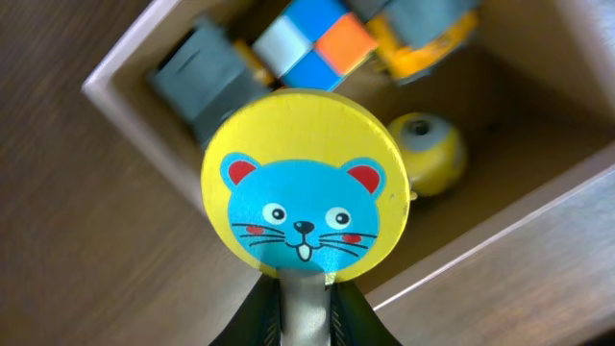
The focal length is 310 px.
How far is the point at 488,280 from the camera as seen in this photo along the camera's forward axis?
0.282m

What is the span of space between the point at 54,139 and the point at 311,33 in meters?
0.243

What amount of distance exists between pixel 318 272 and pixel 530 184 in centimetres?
14.9

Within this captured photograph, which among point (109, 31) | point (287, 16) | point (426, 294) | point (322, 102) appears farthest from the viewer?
point (426, 294)

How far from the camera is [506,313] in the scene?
0.293 m

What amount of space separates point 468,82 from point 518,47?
0.049 meters

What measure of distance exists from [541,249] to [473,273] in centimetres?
6.0

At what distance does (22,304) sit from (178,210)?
221 millimetres

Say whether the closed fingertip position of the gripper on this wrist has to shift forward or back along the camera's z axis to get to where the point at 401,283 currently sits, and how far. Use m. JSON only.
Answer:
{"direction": "forward", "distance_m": 0.080}

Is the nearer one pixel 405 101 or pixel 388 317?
pixel 405 101

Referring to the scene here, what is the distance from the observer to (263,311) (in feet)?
0.221

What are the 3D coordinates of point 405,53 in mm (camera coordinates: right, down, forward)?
(58, -72, 184)

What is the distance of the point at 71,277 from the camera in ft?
1.027

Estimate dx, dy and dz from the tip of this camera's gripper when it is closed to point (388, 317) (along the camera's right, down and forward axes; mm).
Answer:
(79, 106, 207)

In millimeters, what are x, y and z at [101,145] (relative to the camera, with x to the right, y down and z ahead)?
(-177, -24, 265)

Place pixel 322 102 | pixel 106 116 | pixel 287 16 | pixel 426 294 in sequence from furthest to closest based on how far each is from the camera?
pixel 426 294, pixel 106 116, pixel 287 16, pixel 322 102

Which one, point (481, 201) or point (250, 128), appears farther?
point (481, 201)

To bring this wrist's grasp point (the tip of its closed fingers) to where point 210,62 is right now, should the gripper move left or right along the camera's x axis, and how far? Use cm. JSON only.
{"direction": "left", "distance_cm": 5.3}

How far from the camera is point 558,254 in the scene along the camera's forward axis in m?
0.269

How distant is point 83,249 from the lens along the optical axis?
301 mm

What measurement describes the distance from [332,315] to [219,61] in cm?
14.6

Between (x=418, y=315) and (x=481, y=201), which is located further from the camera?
(x=418, y=315)

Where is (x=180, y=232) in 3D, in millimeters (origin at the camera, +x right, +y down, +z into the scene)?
(-118, 54, 287)

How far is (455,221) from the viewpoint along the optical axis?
0.614 ft

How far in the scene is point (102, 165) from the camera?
0.271 m

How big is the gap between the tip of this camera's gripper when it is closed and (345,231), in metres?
0.030

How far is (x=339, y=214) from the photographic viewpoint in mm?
74
